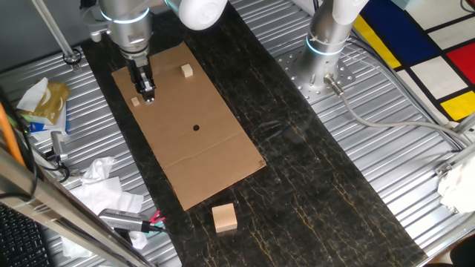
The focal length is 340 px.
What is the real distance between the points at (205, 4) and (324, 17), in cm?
46.0
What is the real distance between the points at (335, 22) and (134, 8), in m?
0.556
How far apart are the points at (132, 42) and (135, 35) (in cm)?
2.0
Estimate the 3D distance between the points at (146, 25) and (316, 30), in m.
0.521
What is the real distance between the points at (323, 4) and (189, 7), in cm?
47.9
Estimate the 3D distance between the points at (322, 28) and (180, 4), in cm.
50.9
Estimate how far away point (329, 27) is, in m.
0.981
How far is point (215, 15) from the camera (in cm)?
67.8
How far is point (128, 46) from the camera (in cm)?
76.3
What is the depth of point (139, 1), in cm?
68.2
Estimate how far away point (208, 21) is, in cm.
68.1
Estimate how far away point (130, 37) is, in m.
0.743
